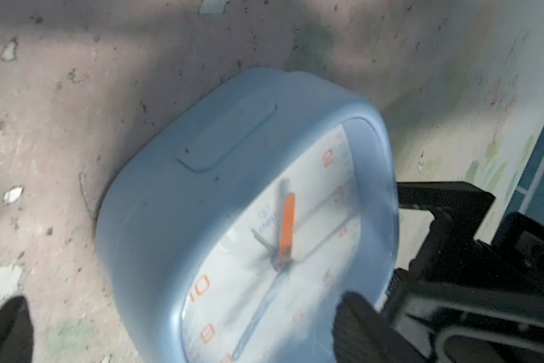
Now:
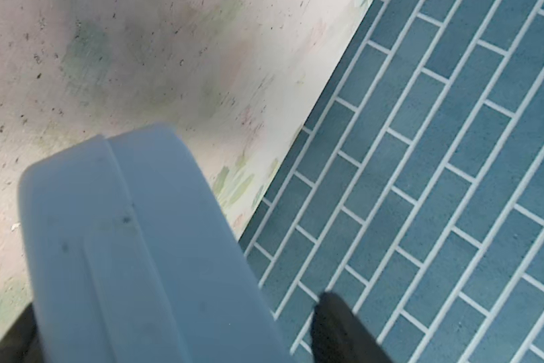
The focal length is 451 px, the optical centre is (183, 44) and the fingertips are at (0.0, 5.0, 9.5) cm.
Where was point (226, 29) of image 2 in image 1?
out of view
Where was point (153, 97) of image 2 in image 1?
[387, 98]
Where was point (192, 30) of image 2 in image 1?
[428, 0]
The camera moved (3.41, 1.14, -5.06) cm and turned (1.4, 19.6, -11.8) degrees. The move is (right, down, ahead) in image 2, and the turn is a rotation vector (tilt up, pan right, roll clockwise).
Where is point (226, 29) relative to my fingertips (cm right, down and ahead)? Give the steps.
In image 1: out of view, so can't triangulate
Depth by eye ≈ 33.3 cm
Right of the camera = (x - centre x) · depth / focal length = (226 - 183) · 33.3 / 451 = 3.2 cm
Down from the camera = (y - centre y) · depth / focal length = (29 - 44) · 33.3 / 451 = -1.1 cm
From the fingertips = (right, down, depth) - fingertips = (3.2, -1.1, 33.3) - (0.0, 5.0, 9.5) = (3.2, -6.1, 23.8) cm
Between the fingers? no
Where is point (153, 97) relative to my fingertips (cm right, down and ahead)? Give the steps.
In image 1: (387, 98)
Lens distortion: small
Without the rotation = (387, 98) rotated by (-1.4, -19.6, 11.8) degrees = (207, 127)
Disparity in x = 207 - 153 = 54 px
Pixels from centre = 207 - 183 = 24 px
Depth = (focal length · move right - pixels from centre · move ahead) / disparity = (451 · 3.41 - 24 · (-5.06)) / 54 = (1537.91 - (-121.44)) / 54 = 1659.35 / 54 = 30.7 cm
Right of the camera ≈ -2.1 cm
Down from the camera ≈ 3.4 cm
From the fingertips = (right, down, depth) - fingertips = (-2.1, 3.4, 30.7) - (0.0, 5.0, 9.5) = (-2.1, -1.6, 21.2) cm
Between the fingers? no
